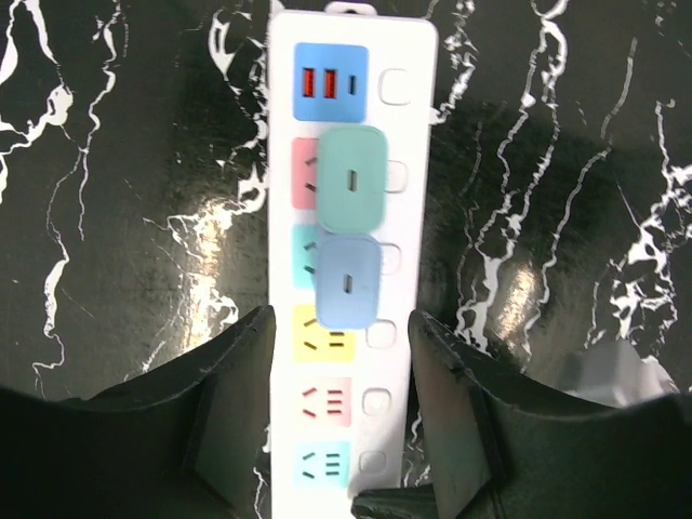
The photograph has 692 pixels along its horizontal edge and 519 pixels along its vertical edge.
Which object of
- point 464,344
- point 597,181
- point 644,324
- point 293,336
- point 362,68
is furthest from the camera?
point 644,324

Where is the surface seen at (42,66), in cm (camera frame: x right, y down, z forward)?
(-15.3, -9.9, 21.0)

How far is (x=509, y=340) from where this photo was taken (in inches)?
10.69

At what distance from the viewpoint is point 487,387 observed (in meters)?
0.078

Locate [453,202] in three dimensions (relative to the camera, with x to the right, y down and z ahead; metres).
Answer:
(0.062, -0.035, 0.246)

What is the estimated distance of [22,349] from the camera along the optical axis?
9.61 inches

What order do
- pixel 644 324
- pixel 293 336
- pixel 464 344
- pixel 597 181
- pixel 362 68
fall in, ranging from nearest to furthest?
1. pixel 464 344
2. pixel 362 68
3. pixel 293 336
4. pixel 597 181
5. pixel 644 324

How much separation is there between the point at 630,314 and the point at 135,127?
0.321 meters

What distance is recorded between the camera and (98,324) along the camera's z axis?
0.245 m

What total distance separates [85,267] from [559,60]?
0.949ft

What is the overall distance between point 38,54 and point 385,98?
0.572 feet

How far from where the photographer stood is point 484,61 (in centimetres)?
22.8

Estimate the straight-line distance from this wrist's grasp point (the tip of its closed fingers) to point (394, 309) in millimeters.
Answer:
81

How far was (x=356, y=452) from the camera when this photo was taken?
24.6cm

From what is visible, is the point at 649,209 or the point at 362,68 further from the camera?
the point at 649,209

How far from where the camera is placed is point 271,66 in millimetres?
194

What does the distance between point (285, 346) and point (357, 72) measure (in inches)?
5.57

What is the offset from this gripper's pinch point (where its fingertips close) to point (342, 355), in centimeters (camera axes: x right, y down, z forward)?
(-0.1, 3.1, 8.0)

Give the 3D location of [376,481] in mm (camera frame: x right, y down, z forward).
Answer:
(18, 131, 252)

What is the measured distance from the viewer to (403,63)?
0.646 feet

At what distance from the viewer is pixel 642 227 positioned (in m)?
0.261

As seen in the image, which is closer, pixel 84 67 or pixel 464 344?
pixel 464 344

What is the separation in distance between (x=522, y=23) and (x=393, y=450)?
0.251 metres

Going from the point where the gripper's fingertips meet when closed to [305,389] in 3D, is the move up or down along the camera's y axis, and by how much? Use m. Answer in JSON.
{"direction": "down", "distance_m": 0.051}

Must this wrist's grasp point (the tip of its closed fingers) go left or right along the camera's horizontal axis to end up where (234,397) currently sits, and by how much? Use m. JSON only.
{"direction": "left", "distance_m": 0.024}

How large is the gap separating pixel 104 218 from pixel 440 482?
21.8 centimetres

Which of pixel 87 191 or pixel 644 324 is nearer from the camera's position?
pixel 87 191
